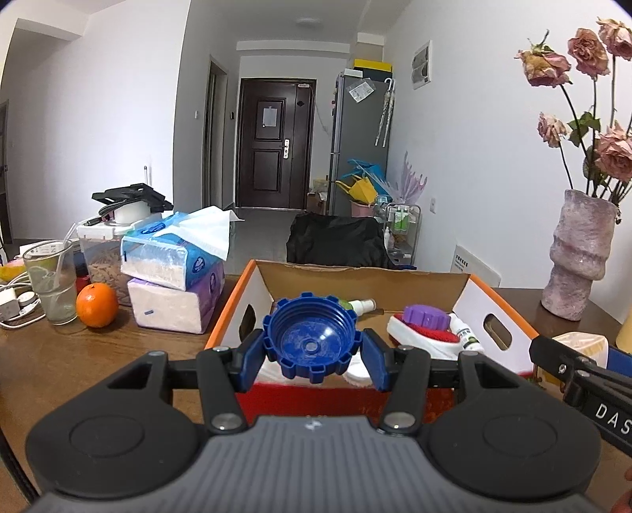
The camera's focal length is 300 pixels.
The offset in depth of the spot at x=290, y=62 relative to the spot at x=325, y=33 is 2.1 feet.
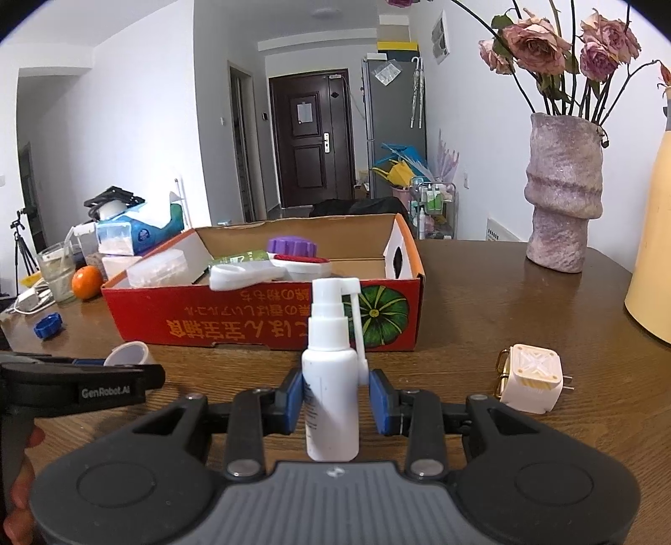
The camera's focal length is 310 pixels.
The offset in depth of the spot at x=418, y=78 relative to the spot at x=326, y=212 is 2.6 feet.
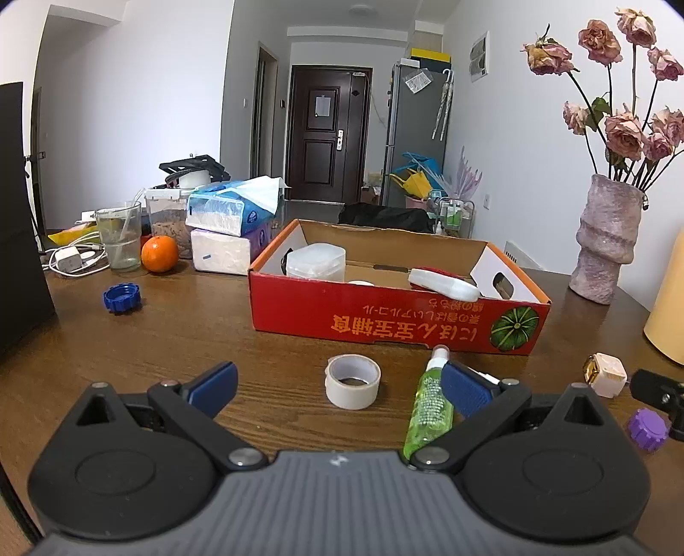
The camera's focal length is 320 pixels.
The offset in depth of the spot at x=181, y=185 relative to the spot at x=455, y=450 is 1.4 feet.
